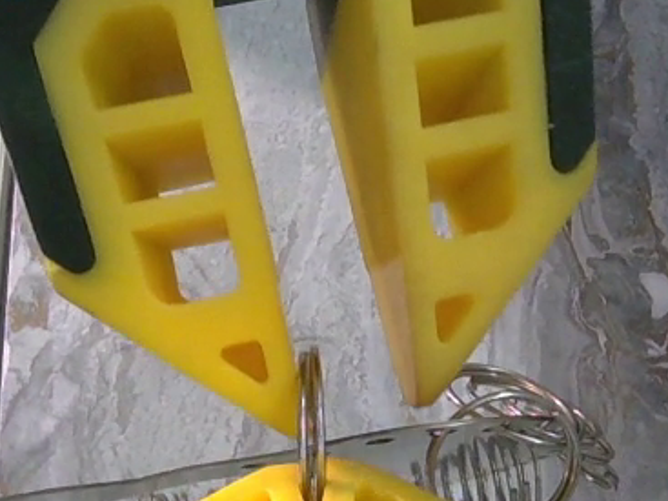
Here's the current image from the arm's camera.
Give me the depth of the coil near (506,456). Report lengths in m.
around 0.29 m

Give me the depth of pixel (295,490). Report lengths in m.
around 0.08 m

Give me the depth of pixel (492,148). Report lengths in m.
around 0.09 m

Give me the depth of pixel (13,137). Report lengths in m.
around 0.08 m

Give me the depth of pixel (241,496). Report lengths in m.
around 0.08 m

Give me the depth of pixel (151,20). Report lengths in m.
around 0.08 m

